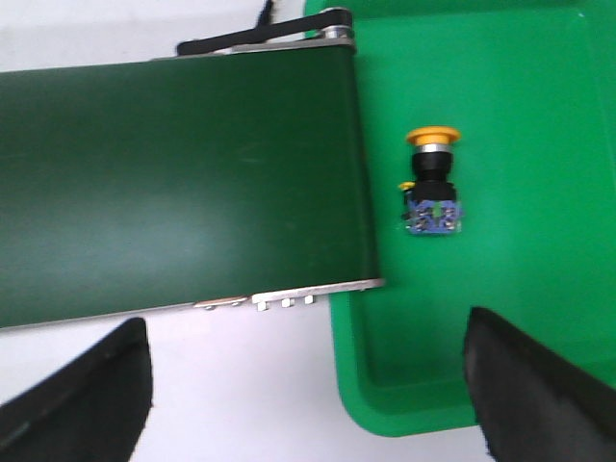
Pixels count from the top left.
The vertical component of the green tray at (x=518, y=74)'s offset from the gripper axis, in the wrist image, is 4.5 cm up.
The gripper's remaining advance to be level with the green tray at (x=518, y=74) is 31.0 cm.
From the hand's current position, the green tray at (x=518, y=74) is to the right.
